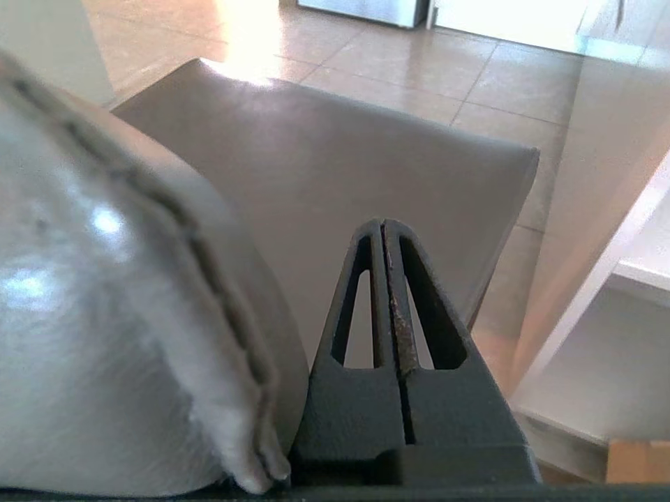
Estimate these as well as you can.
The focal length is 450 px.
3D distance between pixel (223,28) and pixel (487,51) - 1.1 meters
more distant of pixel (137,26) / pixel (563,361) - Pixel (137,26)
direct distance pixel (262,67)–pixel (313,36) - 0.3 meters
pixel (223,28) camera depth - 1.8 meters
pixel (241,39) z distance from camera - 1.8 meters
